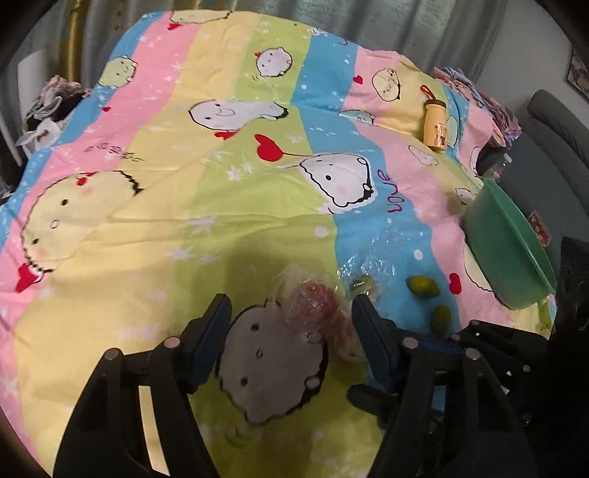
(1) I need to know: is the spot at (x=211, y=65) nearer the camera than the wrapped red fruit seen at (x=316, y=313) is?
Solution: Nope.
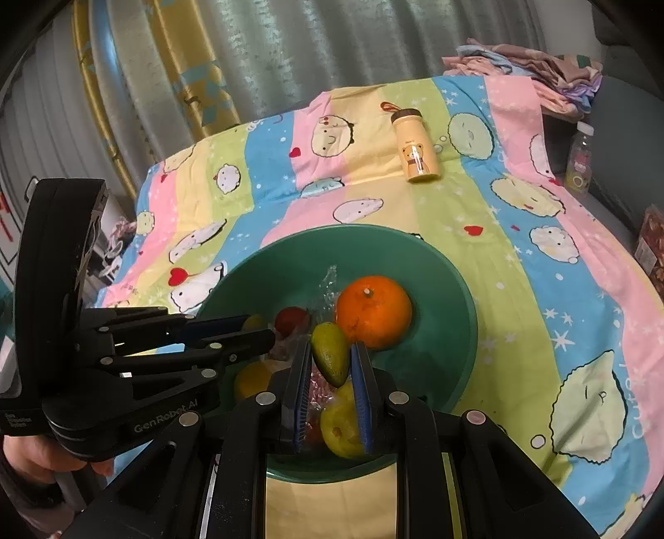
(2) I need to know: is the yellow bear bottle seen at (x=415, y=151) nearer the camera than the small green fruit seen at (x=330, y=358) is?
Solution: Nope.
